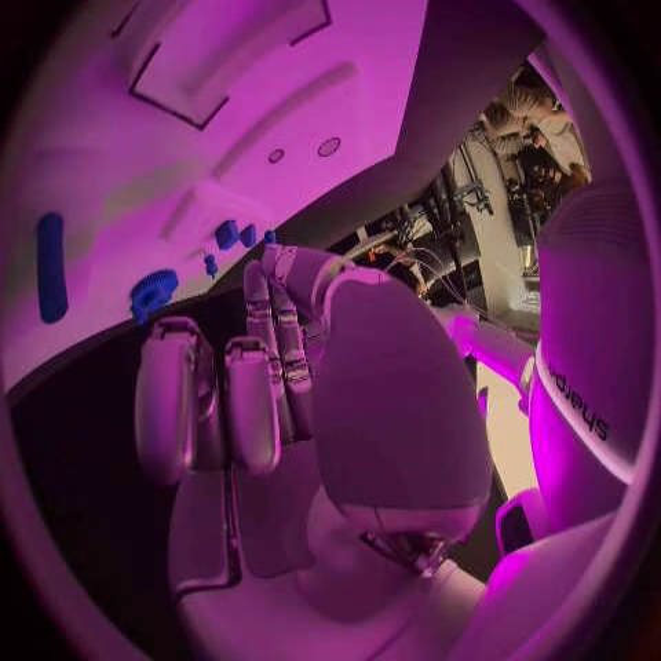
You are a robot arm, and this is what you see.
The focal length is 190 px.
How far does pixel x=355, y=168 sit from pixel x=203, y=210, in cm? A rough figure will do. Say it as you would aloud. eighteen centimetres
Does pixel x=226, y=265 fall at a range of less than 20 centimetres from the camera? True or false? false
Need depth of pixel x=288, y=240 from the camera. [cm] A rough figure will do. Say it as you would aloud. thirty-five centimetres
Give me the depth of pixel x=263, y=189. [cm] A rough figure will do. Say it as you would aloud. fifteen centimetres
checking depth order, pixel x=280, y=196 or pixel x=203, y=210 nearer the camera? pixel x=203, y=210
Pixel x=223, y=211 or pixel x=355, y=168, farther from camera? pixel x=355, y=168
